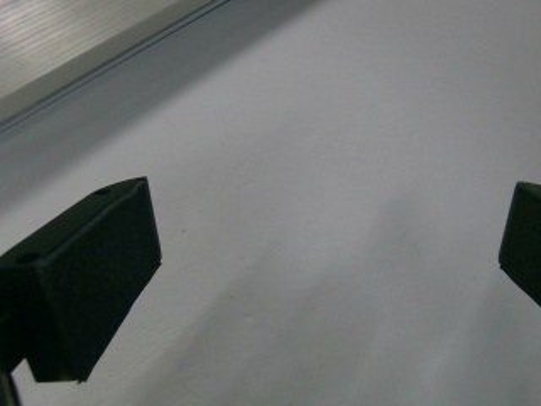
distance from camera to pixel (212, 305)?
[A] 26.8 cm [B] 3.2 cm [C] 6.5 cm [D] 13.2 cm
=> D
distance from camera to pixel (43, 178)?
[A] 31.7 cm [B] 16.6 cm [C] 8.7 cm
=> B
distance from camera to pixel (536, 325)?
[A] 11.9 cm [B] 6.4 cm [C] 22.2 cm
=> A
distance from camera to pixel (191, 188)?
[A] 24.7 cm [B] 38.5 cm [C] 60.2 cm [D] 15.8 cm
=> D
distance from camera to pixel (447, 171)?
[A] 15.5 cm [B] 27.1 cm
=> A
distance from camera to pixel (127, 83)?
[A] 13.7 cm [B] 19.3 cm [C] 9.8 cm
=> B
